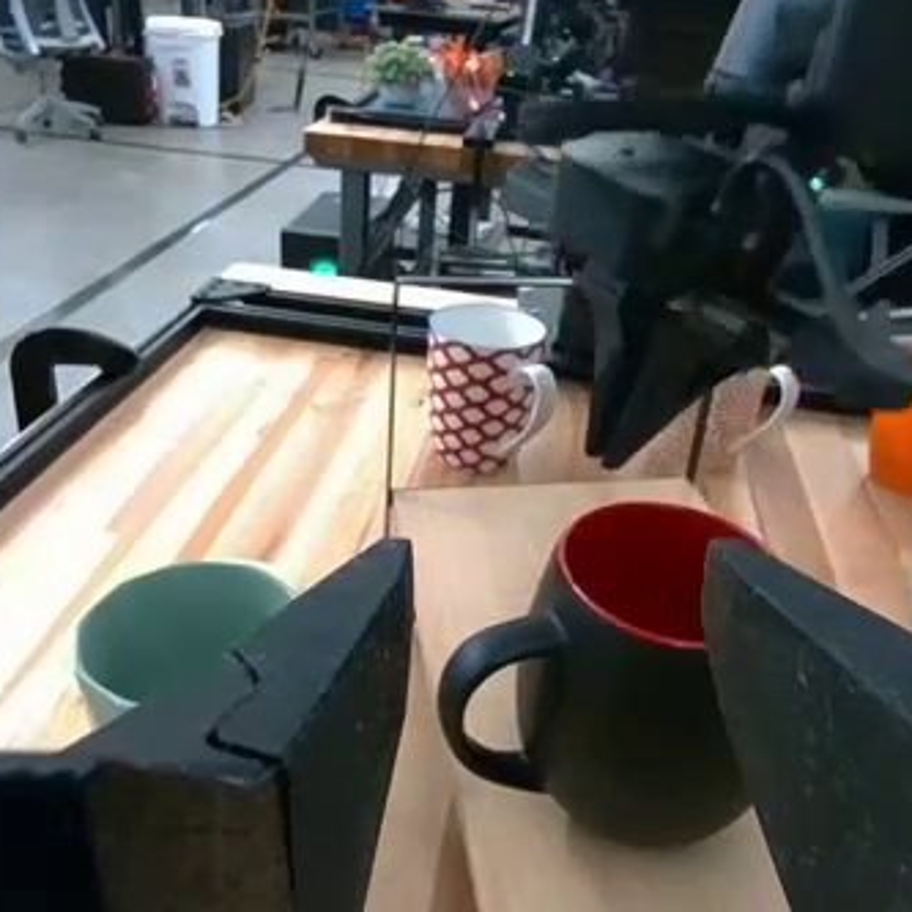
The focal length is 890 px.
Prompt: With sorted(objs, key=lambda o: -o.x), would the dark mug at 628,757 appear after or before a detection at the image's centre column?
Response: before

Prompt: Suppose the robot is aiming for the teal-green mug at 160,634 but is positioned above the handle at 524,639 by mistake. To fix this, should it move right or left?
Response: left

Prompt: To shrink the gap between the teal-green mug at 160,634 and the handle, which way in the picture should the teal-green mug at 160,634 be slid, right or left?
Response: right

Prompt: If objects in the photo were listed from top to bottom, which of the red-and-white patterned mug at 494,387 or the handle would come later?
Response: the handle

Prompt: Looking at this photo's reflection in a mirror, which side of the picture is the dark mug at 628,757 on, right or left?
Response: left

